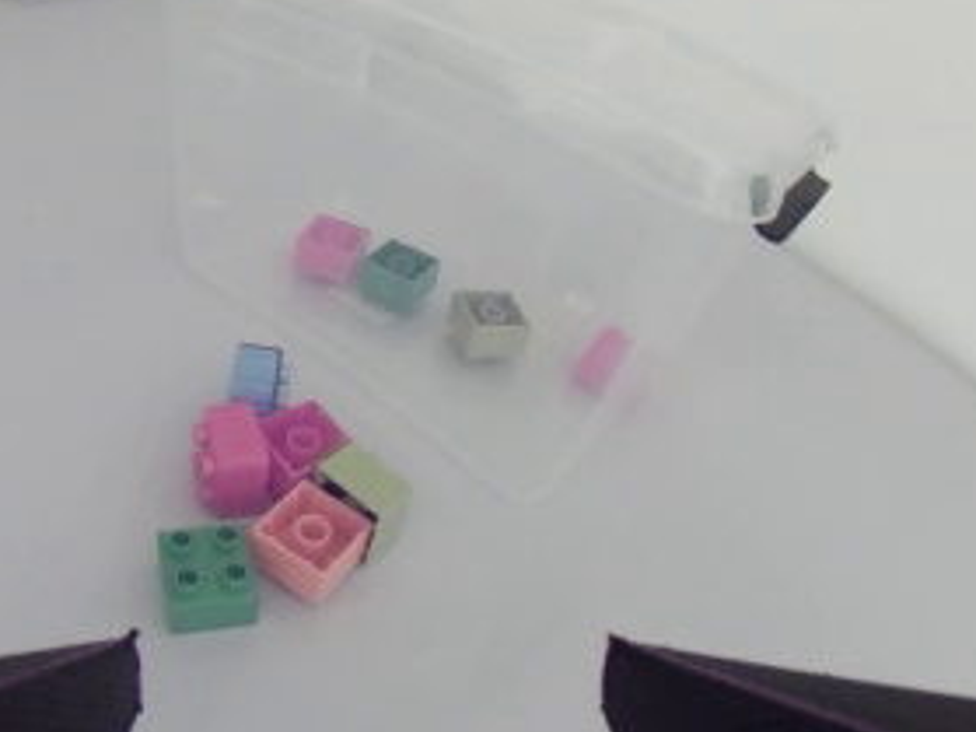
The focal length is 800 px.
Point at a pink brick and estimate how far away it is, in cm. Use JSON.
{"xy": [309, 541], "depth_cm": 28.9}
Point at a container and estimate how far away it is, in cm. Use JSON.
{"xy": [425, 96], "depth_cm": 24.1}
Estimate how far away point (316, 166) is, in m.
0.30
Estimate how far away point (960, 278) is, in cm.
51.3
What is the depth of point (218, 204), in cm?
36.3
